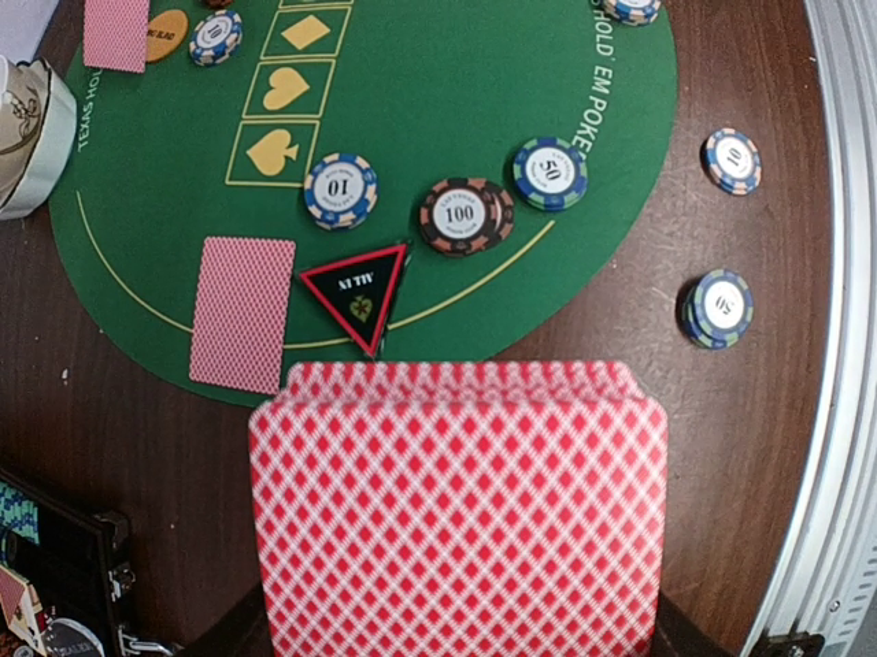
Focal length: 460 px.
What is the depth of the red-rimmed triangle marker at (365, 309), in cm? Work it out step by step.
Physical size: about 5.1 cm
Opposite edges: (352, 258), (377, 352)
Size in the image = sqrt((377 - 352)^2 + (352 - 258)^2) = 97 px
Depth = focal length * physical size / size in the image = 460 * 5.1 / 97 = 24.2 cm
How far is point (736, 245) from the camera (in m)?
0.236
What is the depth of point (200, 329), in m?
0.252
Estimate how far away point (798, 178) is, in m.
0.232
